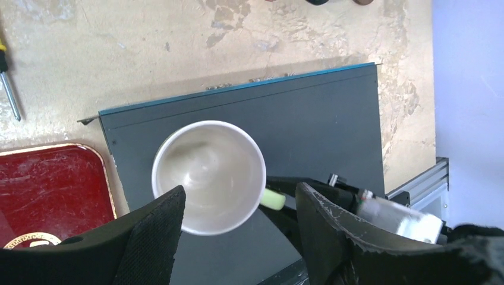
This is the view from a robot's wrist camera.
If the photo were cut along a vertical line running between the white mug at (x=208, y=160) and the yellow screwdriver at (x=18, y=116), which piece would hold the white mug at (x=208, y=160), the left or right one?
right
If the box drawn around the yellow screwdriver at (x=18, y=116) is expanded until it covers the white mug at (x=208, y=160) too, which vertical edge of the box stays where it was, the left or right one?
left
